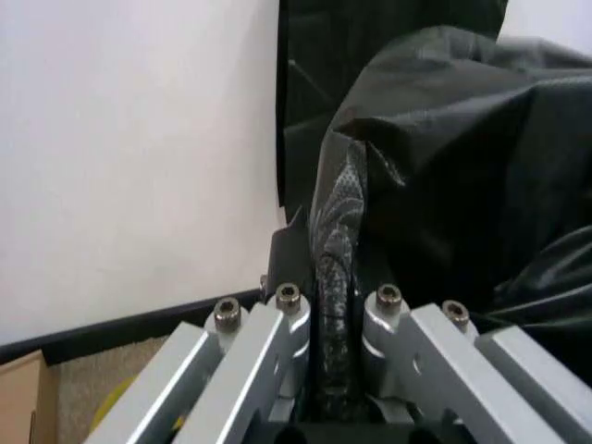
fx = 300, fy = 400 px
The estimated depth of the spot at pixel (273,330) from the camera is 0.07 meters.
The estimated depth of the spot at pixel (95,364) from the camera is 0.51 meters.
The estimated depth of the spot at pixel (269,219) from the camera is 0.50 meters.
The estimated depth of the spot at pixel (39,23) from the camera is 0.30 meters.
The estimated depth of the spot at pixel (184,71) from the camera is 0.36 meters.
The estimated depth of the spot at pixel (159,238) from the camera is 0.45 meters.
Straight-line distance, the spot at pixel (95,364) to the spot at pixel (269,219): 0.35 meters.
